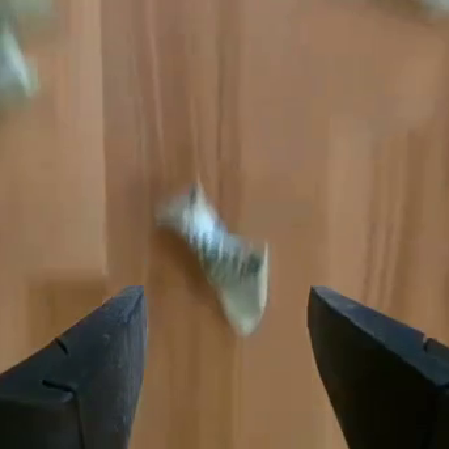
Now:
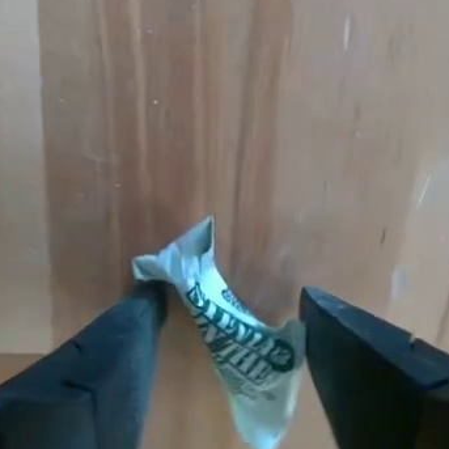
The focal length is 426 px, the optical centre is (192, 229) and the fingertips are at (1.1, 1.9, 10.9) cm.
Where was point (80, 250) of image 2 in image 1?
[126, 204]
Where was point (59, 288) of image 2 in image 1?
[112, 230]
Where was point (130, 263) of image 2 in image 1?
[154, 209]
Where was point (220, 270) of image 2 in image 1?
[212, 211]
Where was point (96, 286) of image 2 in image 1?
[132, 227]
